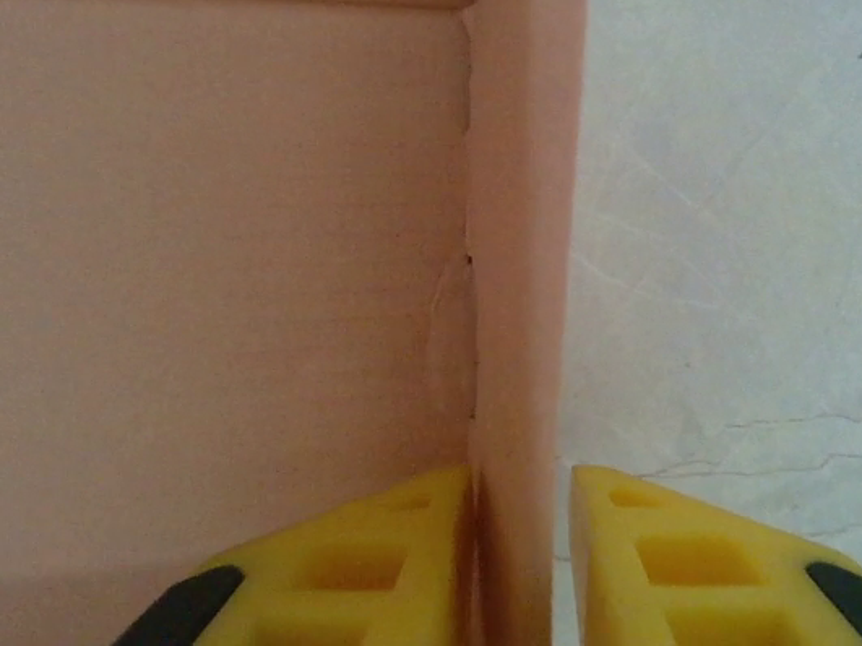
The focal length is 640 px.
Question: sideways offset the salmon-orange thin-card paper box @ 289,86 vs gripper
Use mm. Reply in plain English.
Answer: Just about 32 mm to the left.

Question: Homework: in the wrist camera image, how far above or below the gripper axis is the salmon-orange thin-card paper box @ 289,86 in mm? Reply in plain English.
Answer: Nudge it 55 mm up.

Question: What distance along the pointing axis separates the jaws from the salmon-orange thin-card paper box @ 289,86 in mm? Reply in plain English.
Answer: Still 21 mm.

